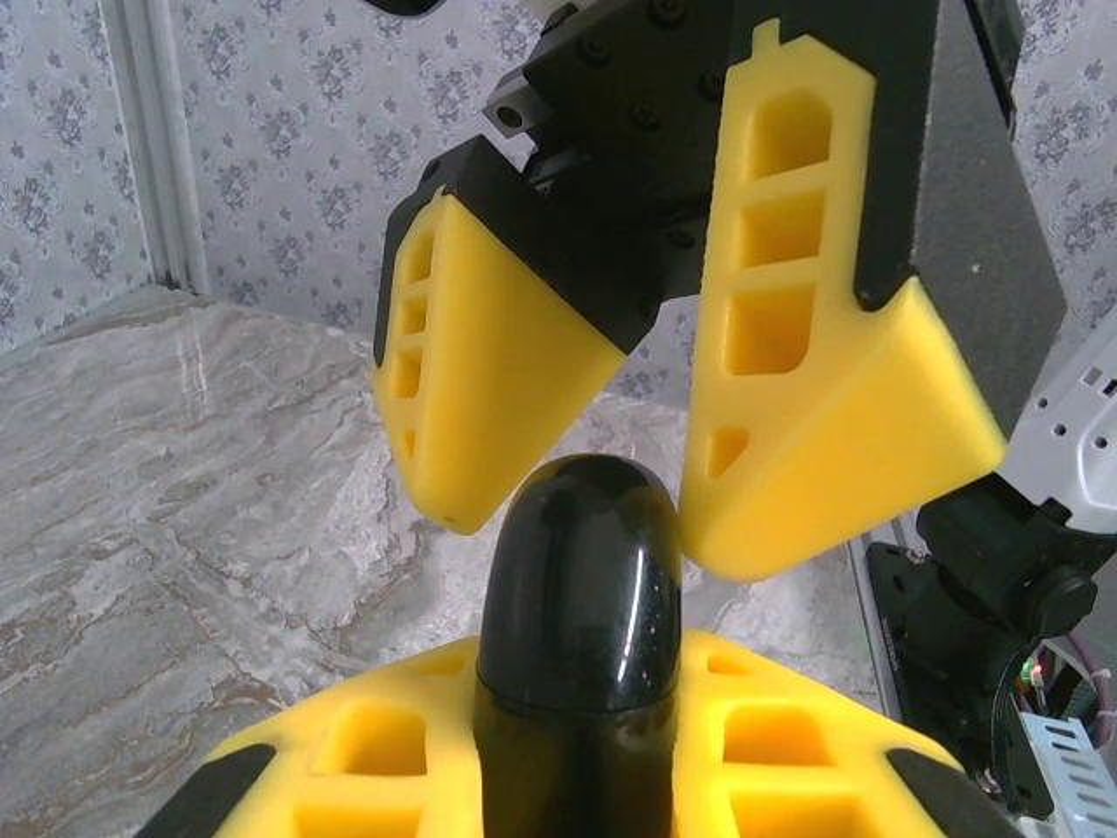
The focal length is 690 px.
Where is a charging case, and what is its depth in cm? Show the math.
Position in the image: (580, 611)
Opposite edges: (481, 642), (679, 653)
Span in pixels = √((679 − 481)² + (653 − 642)²) = 198 px
Actual span ≈ 1.9 cm
Depth = focal length × actual span / span in pixels = 690 × 1.9 / 198 = 6.6 cm
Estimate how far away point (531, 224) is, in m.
0.142
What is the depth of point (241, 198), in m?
0.733
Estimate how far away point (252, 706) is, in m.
0.355
